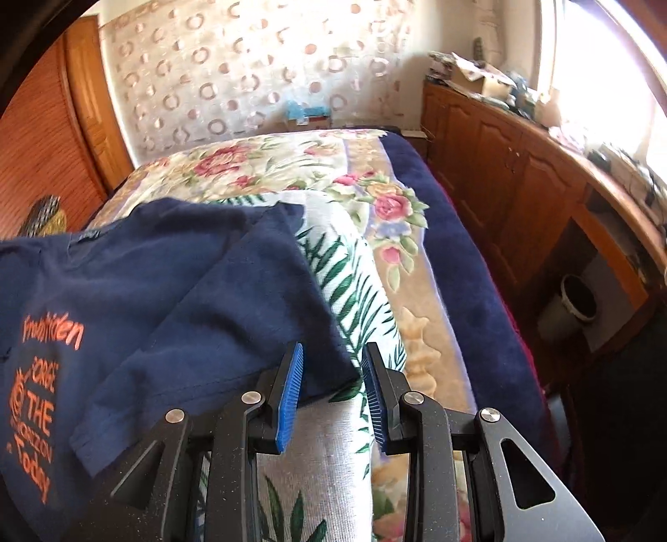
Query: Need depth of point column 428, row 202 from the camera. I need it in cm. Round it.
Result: Its depth is about 69 cm.
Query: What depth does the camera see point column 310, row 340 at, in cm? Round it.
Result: About 13 cm from the camera.
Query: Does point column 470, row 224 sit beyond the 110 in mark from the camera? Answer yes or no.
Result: no
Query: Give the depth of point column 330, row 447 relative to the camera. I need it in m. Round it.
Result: About 0.11 m.
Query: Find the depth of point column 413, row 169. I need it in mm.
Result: 838 mm from the camera.
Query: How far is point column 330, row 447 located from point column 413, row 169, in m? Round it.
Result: 0.93 m or so.
